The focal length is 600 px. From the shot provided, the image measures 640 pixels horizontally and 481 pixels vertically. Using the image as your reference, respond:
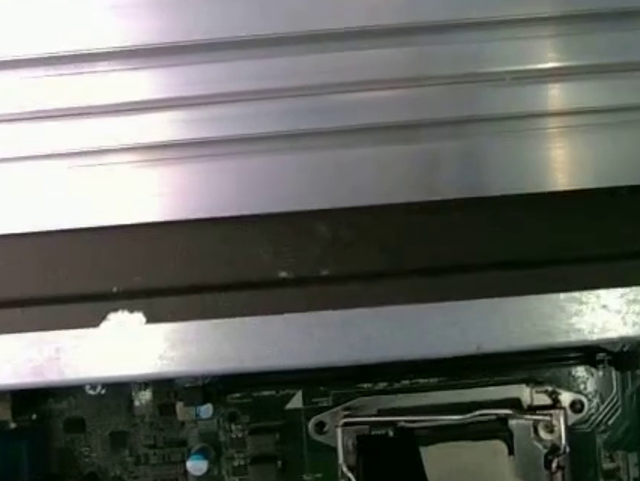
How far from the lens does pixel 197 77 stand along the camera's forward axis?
0.249 meters

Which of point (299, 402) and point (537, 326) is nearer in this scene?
point (537, 326)

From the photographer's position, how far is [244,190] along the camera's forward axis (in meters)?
0.254

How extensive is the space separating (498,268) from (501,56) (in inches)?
7.91

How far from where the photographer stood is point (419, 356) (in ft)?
0.230

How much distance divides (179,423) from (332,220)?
17.6 centimetres

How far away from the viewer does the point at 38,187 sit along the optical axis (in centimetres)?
25.4

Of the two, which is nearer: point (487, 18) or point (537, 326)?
point (537, 326)

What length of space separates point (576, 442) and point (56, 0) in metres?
0.268

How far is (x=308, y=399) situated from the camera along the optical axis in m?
0.220

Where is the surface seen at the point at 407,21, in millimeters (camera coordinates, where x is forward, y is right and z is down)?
(244, 37, -91)

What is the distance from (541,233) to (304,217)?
1.08 inches

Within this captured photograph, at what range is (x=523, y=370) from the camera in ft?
0.704

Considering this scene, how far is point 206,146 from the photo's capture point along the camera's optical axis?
0.829ft

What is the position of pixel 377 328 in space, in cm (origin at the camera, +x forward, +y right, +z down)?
(7.0, 0.7, 1.0)

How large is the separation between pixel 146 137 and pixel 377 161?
0.319ft

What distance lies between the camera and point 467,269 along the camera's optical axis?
2.71 inches

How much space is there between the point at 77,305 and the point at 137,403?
0.165 metres

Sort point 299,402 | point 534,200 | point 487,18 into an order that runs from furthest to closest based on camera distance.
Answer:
1. point 487,18
2. point 299,402
3. point 534,200

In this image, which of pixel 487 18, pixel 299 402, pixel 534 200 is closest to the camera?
pixel 534 200

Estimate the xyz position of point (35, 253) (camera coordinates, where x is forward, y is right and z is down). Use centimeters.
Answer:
(7.1, -3.3, 0.1)

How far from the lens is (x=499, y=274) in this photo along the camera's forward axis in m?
0.069

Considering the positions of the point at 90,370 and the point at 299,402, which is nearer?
the point at 90,370
